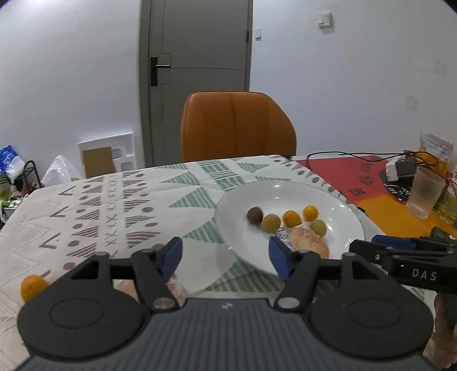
### Relative to the white plate at 276,197, where is the round brown-green fruit at 272,222 along the camera's left/right, up/down and forward/back axes? Answer in cm. Use signs: + is left and down and forward.
2.0, 3.2, -5.8

### Is the round brown-green fruit at 272,222 too big across to fit between gripper fingers set to 6 centimetres?
Nope.

